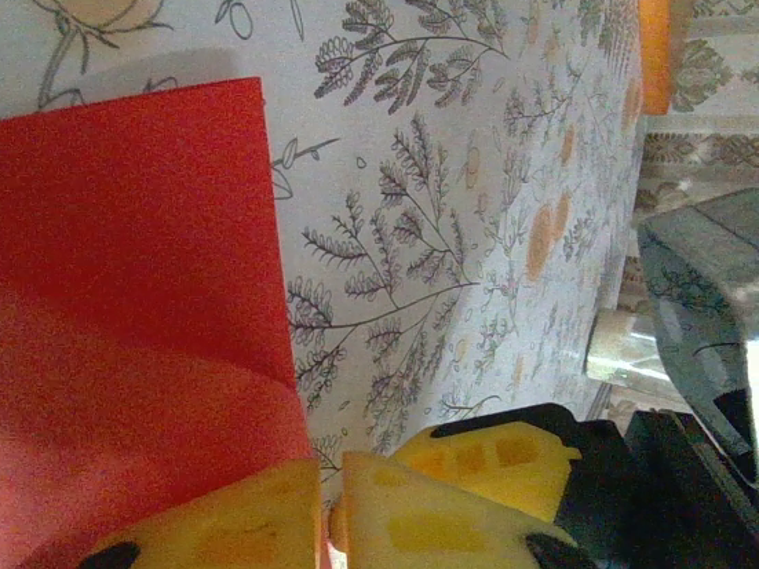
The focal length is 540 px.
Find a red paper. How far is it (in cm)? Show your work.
Location: (87, 371)
Edges: (46, 114), (102, 533)
Span in pixels = sqrt((102 - 46)**2 + (533 - 114)**2) = 423 px
Physical span ~ 5.9 cm
Depth = focal length * physical span / span in pixels = 540 * 5.9 / 423 = 7.5 cm
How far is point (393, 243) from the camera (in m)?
0.143
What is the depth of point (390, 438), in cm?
16.5
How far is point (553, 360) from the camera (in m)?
0.349
